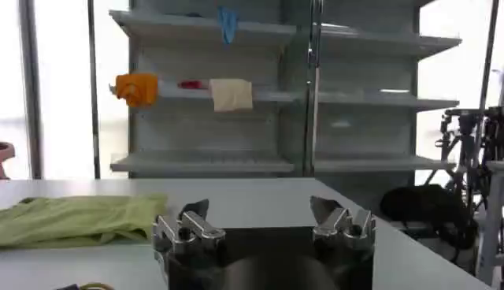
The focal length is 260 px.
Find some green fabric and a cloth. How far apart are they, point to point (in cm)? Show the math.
Green fabric: at (75, 221), depth ≈ 39.7 cm
Cloth: at (231, 91), depth ≈ 126.6 cm
Gap across the image ≈ 42.7 cm
Depth gap = 126.6 − 39.7 = 86.9 cm
Total distance = √(gap across the image² + depth gap²) = √(42.7² + 86.9²) = 96.8 cm
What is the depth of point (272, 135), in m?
1.693
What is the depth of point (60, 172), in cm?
176.6
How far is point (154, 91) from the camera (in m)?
1.215
